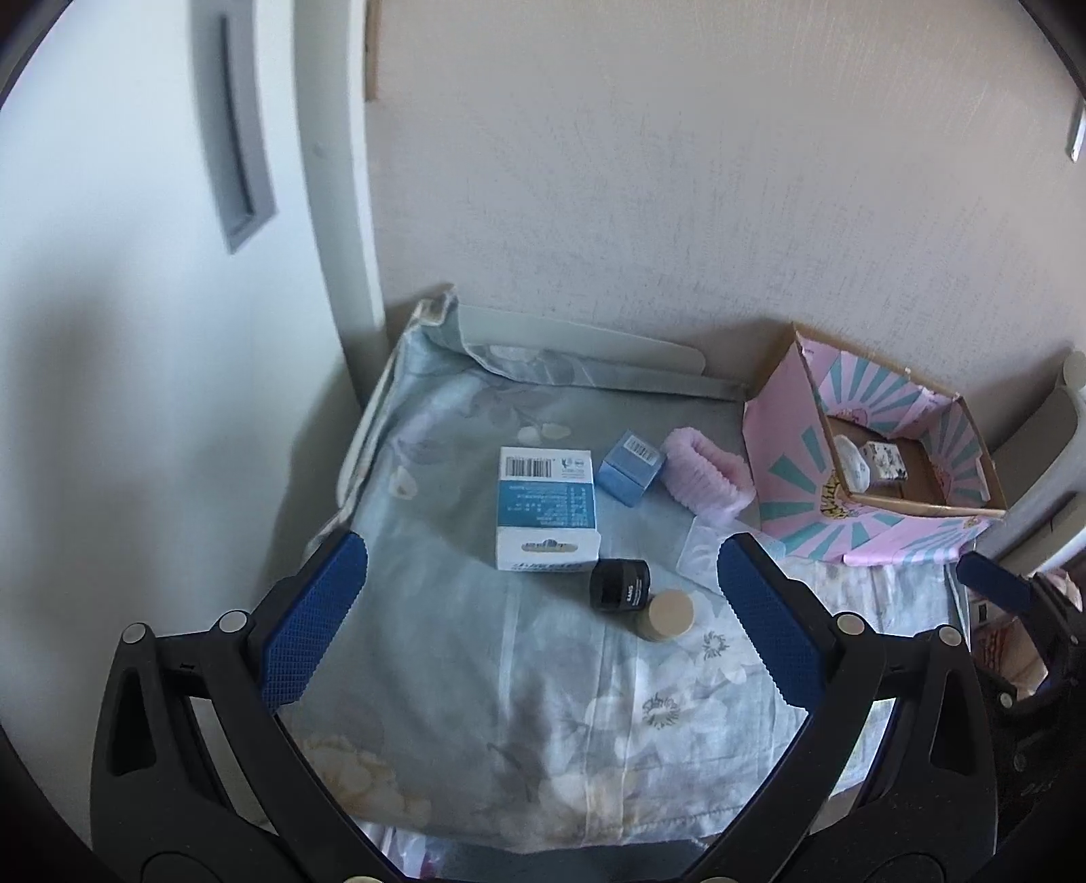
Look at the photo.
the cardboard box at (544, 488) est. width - 3 in
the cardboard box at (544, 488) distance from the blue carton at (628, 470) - 3 in
